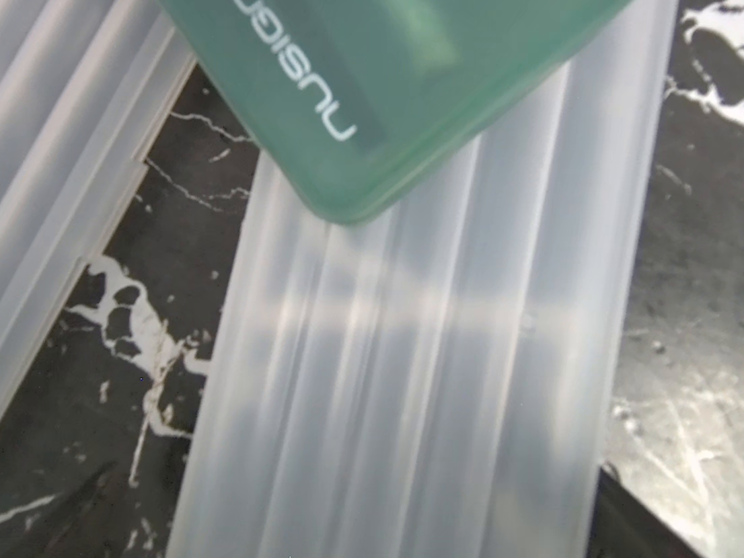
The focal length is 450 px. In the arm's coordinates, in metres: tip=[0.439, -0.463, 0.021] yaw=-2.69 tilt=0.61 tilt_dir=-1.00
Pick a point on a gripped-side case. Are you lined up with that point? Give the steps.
Gripped-side case: pixel (405, 396)
Where the gripper would land if it went straight down: (353, 484)
Error right in the picture ≈ 0.012 m
Error up in the picture ≈ 0.018 m
Picture right, in the arm's axes = (cos(yaw), sin(yaw)) = (cos(-2.69), sin(-2.69)) = (-0.900, -0.436)
Picture up, in the arm's axes = (-sin(yaw), cos(yaw)) = (0.436, -0.900)
Move = error right × picture right + error up × picture up = 0.012 × (-0.900, -0.436) + 0.018 × (0.436, -0.900) = (-0.003, -0.021) m
Target = tip + move = (0.439, -0.463) + (-0.003, -0.021) = (0.436, -0.484) m
Distance to move = √((-0.003)² + (-0.021)²) = 0.021 m
Lined up (within 0.02 m)? 0.021 ≥ 0.02, so no
